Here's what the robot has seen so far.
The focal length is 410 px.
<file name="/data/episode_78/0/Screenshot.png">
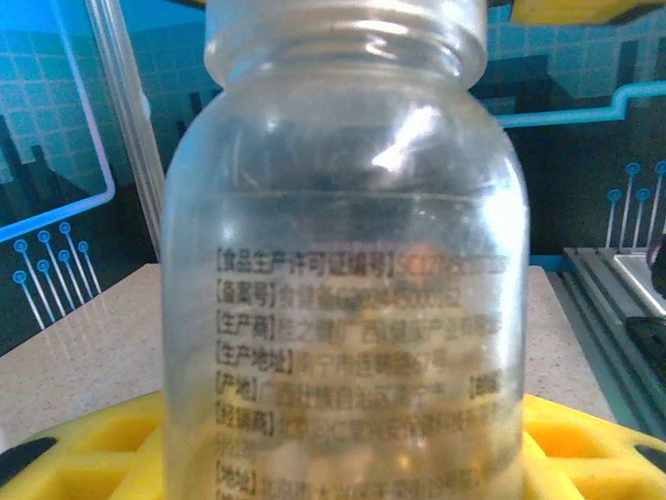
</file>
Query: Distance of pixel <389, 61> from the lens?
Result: 2.3 inches
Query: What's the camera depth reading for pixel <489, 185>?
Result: 2.2 inches
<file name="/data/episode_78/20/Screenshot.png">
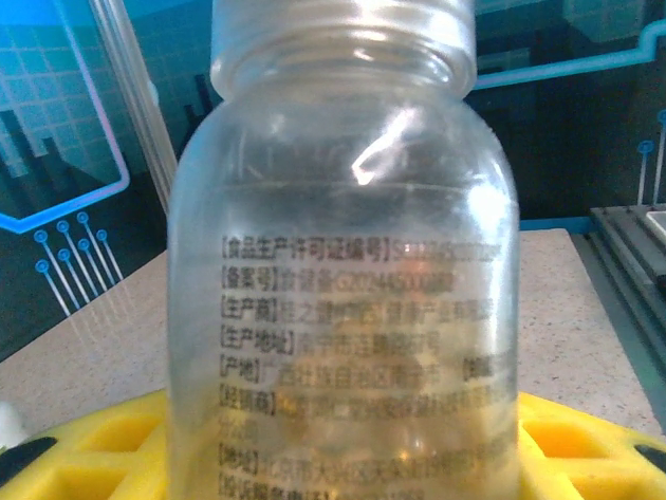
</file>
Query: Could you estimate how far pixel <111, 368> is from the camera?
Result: 18.5 inches
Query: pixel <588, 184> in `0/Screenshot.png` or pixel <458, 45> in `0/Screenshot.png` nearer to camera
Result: Pixel <458, 45> in `0/Screenshot.png`
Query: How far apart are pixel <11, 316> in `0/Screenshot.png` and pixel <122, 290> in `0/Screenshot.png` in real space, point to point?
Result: 6.6 inches
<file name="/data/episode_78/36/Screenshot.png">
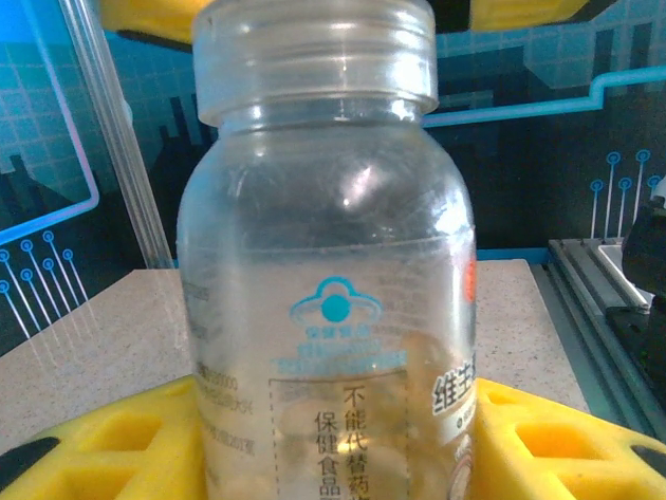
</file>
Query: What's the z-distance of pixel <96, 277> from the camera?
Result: 28.3 inches
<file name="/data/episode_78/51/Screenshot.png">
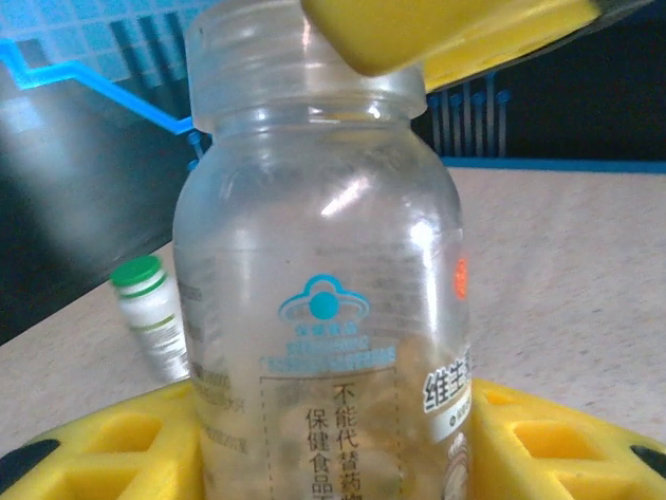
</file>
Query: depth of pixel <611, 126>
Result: 21.9 inches
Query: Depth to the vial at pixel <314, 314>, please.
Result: 1.9 inches
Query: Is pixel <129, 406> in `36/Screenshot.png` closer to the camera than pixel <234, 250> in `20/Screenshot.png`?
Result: No
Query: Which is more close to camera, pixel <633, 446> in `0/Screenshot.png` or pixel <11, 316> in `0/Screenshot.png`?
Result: Pixel <633, 446> in `0/Screenshot.png`
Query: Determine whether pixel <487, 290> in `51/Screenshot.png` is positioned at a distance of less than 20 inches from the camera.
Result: Yes
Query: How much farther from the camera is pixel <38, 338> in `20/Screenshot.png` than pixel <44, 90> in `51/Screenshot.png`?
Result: 3.9 inches
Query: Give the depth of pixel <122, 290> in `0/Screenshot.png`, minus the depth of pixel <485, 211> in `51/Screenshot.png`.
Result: 7.5 inches
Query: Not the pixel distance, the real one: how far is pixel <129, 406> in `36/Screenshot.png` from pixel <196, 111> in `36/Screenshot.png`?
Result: 28.5 inches
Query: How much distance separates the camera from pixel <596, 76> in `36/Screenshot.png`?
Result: 21.6 inches
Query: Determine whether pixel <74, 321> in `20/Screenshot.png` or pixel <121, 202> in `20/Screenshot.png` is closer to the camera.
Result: Pixel <74, 321> in `20/Screenshot.png`
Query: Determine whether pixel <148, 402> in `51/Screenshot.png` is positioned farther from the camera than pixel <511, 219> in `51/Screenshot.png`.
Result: No
